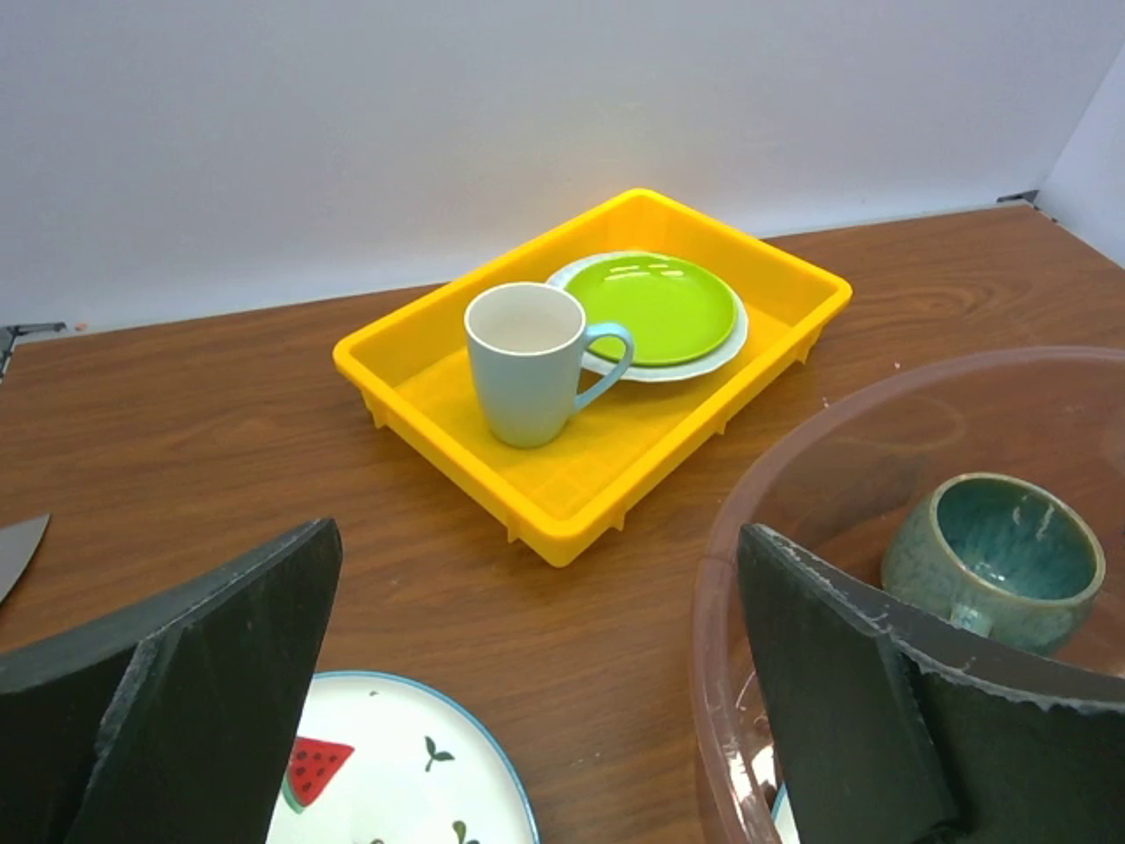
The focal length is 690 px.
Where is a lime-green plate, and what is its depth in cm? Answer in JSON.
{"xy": [677, 312], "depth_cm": 59.2}
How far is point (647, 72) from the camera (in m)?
0.625
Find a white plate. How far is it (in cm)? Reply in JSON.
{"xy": [424, 778], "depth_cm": 32.8}
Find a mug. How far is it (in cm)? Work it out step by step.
Pixel: (529, 333)
Opposite edges: (482, 294), (583, 406)
Apparent size = sqrt((583 - 482)^2 + (406 - 294)^2) = 151 px
True size ≈ 11.3 cm
Depth = focal length * true size / apparent size = 690 * 11.3 / 151 = 51.6 cm
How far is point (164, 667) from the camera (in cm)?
8.4
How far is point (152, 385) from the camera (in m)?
0.560
